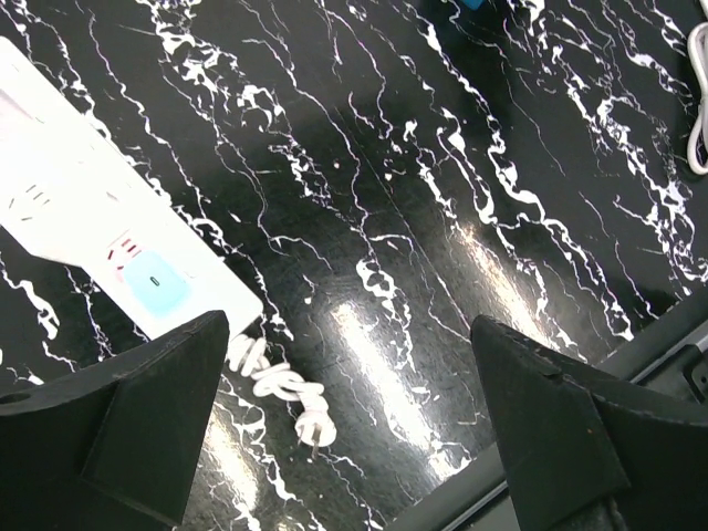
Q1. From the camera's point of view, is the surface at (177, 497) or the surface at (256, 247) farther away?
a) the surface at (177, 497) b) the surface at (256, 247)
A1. b) the surface at (256, 247)

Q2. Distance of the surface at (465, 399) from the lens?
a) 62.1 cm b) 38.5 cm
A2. b) 38.5 cm

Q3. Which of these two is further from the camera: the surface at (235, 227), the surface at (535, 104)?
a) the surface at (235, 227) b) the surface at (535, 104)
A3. b) the surface at (535, 104)

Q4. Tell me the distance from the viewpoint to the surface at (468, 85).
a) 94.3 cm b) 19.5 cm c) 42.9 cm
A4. c) 42.9 cm

